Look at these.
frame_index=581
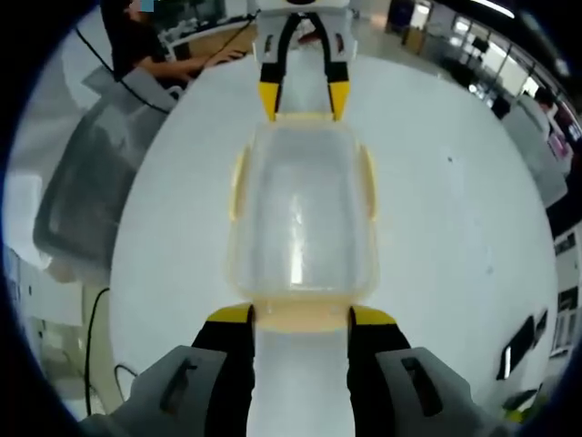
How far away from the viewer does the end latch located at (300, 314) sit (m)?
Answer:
0.117
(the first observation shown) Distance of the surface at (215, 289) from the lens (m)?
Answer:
0.190
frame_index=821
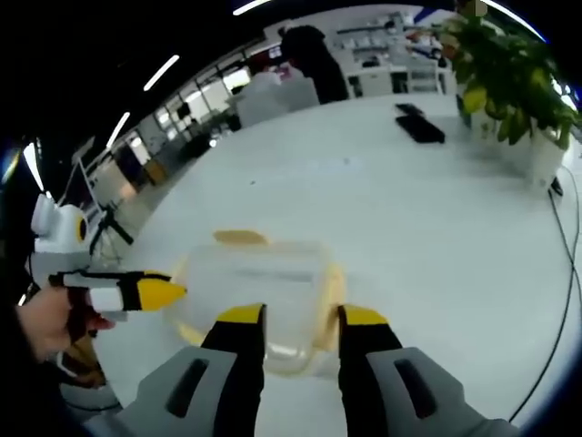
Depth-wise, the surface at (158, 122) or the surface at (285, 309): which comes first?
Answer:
surface at (285, 309)
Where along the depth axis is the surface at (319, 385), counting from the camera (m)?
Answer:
0.129
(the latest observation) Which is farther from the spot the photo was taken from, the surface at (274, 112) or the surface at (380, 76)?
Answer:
surface at (380, 76)
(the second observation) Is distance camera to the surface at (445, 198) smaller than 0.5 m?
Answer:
Yes
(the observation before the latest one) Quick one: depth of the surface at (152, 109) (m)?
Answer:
0.314
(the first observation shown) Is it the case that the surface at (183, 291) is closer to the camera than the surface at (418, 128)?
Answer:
Yes
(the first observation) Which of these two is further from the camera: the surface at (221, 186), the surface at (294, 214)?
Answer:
surface at (221, 186)
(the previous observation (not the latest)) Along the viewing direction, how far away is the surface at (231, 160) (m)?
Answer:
0.256
